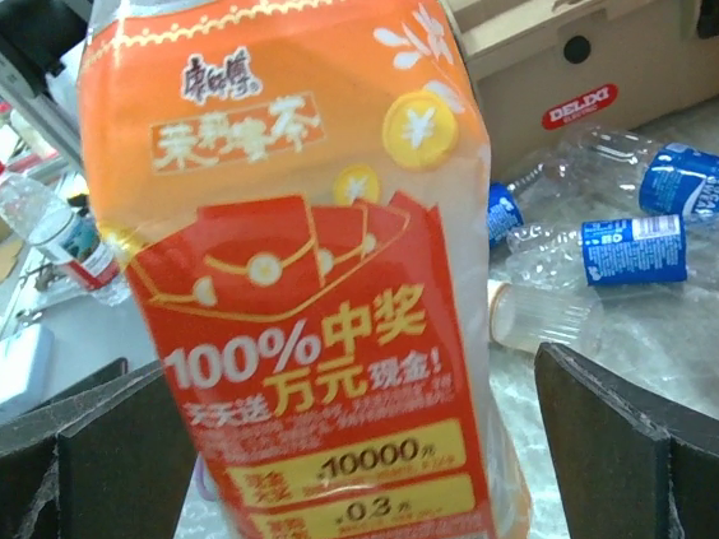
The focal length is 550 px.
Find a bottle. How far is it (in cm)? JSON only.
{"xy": [36, 212], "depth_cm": 64.3}
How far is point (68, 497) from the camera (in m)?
0.084
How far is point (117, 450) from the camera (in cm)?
9.9
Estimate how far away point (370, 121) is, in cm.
8.3
